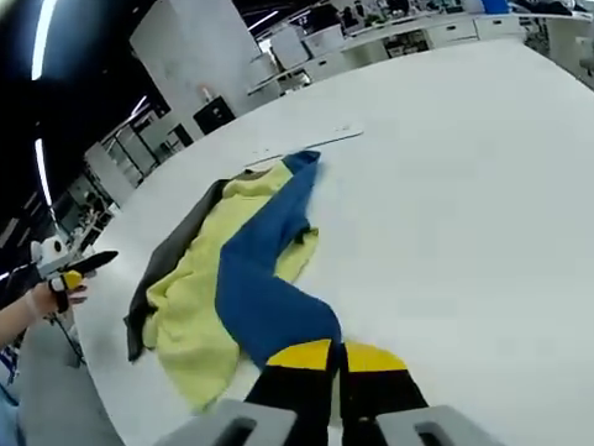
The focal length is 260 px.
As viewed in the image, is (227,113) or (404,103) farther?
(227,113)

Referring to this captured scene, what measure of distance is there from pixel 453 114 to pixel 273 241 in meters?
0.319

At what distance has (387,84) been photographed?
541mm

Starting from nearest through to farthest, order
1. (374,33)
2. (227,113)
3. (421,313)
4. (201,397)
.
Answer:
(421,313) → (201,397) → (374,33) → (227,113)

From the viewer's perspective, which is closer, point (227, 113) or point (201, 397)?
point (201, 397)

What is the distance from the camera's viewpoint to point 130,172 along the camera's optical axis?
16.911ft

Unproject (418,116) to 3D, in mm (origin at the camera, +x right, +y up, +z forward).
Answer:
(189, 171, 358)

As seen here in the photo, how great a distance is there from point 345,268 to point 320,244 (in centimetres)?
5.1

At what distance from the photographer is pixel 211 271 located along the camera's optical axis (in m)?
0.307

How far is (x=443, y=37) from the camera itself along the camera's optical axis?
1.423 m

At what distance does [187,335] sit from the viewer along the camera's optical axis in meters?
0.249

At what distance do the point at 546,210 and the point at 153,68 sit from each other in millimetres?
3865

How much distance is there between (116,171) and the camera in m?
4.948

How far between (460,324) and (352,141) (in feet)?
1.109

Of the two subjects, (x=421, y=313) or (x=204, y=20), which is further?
(x=204, y=20)

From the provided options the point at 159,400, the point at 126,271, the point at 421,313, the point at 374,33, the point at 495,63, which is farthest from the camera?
the point at 374,33

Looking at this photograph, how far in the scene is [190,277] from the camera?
0.301 meters

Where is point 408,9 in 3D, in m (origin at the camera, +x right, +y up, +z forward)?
(2.037, 4.313, 3.534)

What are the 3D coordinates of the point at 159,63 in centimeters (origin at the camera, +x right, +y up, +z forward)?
(-184.1, 199.0, 254.0)

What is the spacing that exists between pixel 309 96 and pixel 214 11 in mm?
2860

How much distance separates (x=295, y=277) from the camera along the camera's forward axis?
257 mm

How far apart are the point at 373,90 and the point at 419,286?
528 mm

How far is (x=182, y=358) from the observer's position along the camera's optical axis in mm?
230
